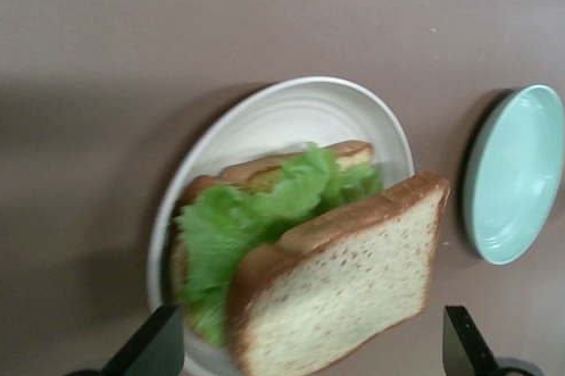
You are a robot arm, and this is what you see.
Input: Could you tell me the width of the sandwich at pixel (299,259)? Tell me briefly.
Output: The sandwich at pixel (299,259): about 16.3 centimetres.
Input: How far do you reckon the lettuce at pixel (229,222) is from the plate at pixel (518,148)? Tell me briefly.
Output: Estimated: 37.6 centimetres.
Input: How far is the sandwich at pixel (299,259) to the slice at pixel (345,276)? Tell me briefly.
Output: Roughly 3.9 centimetres in a straight line.
